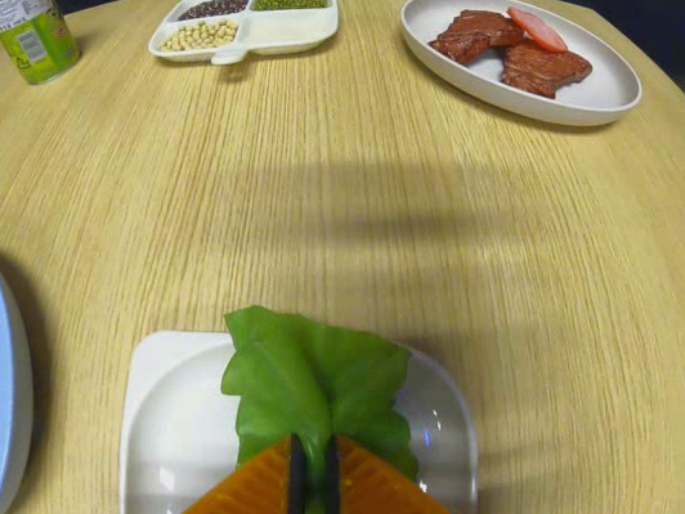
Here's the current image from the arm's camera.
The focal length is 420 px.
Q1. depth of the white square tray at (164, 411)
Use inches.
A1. 6.2 inches

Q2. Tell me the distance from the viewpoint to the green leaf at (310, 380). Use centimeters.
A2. 14.7 centimeters

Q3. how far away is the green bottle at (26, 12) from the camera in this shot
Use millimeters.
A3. 223 millimeters

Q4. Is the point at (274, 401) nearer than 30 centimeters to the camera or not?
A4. yes

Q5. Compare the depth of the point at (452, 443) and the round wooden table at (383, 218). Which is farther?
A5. the round wooden table at (383, 218)

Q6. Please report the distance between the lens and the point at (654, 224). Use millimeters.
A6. 222 millimeters

